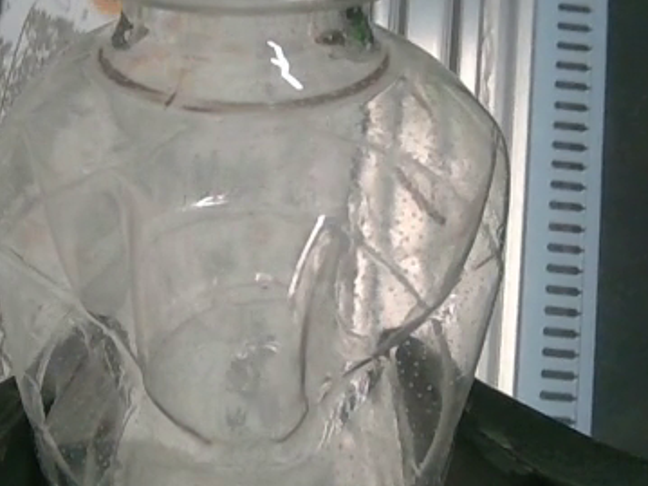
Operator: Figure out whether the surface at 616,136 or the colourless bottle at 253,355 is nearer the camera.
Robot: colourless bottle at 253,355
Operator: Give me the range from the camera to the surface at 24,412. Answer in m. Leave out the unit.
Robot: 0.088
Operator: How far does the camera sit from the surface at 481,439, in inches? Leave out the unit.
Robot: 3.6
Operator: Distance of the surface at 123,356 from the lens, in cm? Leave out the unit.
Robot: 7.5
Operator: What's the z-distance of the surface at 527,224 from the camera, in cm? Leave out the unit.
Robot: 38.6
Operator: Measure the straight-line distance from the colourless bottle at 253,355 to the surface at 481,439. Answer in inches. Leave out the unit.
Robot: 1.4
